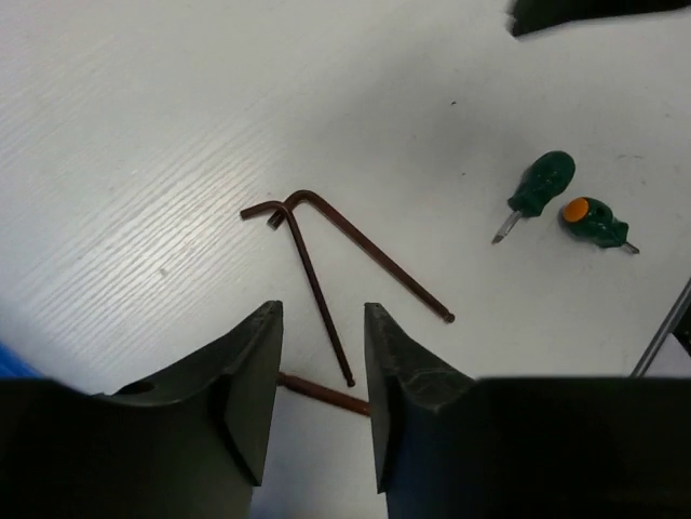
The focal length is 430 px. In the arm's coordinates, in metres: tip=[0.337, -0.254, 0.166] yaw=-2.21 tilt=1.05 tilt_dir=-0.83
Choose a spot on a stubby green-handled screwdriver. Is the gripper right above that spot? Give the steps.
Stubby green-handled screwdriver: pixel (547, 177)
Spot straight below the gripper: (259, 316)
Error right in the image ≈ 0.228 m
Error up in the image ≈ 0.115 m
Image right, in the arm's axes = (cos(yaw), sin(yaw)) = (cos(-2.21), sin(-2.21)) = (-0.597, -0.803)
Image up, in the arm's axes = (-sin(yaw), cos(yaw)) = (0.803, -0.597)
Move = error right · image right + error up · image up = 0.228 · (-0.597, -0.803) + 0.115 · (0.803, -0.597) = (-0.044, -0.252) m
Goal = tip + move = (0.337, -0.254) + (-0.044, -0.252) = (0.293, -0.506) m
Length of the move = √((-0.044)² + (-0.252)²) = 0.256 m
Lined up (within 0.02 m)? 0.256 ≥ 0.02, so no
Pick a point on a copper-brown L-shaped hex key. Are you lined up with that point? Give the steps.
Copper-brown L-shaped hex key: pixel (303, 195)
Spot straight below the gripper: (259, 316)
Error right in the image ≈ 0.028 m
Error up in the image ≈ 0.087 m
Image right, in the arm's axes = (cos(yaw), sin(yaw)) = (cos(-2.21), sin(-2.21)) = (-0.597, -0.803)
Image up, in the arm's axes = (-sin(yaw), cos(yaw)) = (0.803, -0.597)
Move = error right · image right + error up · image up = 0.028 · (-0.597, -0.803) + 0.087 · (0.803, -0.597) = (0.053, -0.074) m
Goal = tip + move = (0.337, -0.254) + (0.053, -0.074) = (0.390, -0.328) m
Length of the move = √(0.053² + (-0.074)²) = 0.091 m
Lined up (within 0.02 m)? 0.091 ≥ 0.02, so no
